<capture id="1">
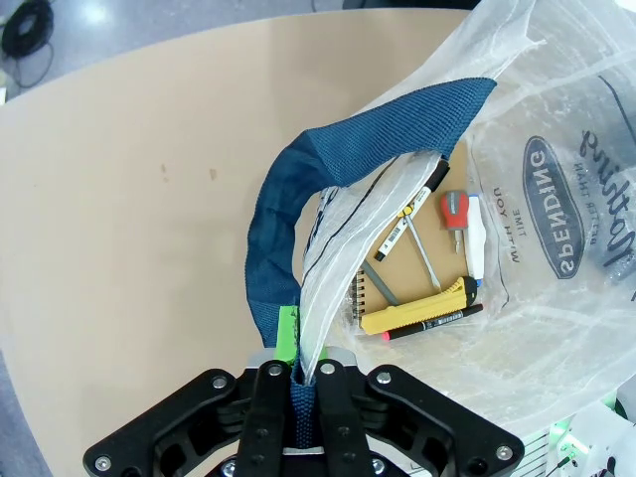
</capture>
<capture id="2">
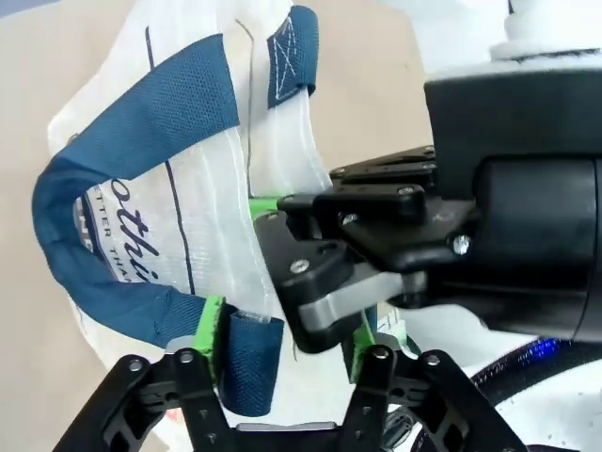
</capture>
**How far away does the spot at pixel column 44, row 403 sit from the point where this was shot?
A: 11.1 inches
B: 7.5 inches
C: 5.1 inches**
A: 11.1 inches

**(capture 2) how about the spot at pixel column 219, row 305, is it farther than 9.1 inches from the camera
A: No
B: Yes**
A: No

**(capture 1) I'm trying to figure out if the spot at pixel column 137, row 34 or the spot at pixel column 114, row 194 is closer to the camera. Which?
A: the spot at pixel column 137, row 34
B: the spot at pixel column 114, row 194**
B: the spot at pixel column 114, row 194

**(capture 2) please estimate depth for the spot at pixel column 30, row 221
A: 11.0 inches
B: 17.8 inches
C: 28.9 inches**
A: 11.0 inches

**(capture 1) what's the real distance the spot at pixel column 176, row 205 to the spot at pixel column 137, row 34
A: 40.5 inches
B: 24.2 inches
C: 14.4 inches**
A: 40.5 inches

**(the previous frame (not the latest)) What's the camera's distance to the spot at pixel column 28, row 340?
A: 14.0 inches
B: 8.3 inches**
A: 14.0 inches

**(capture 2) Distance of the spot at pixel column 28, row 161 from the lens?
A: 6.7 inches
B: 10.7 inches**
B: 10.7 inches

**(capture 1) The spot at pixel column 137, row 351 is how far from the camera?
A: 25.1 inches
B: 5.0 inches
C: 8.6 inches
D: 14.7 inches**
D: 14.7 inches

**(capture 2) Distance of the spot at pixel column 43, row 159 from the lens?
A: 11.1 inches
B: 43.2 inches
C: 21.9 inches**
A: 11.1 inches

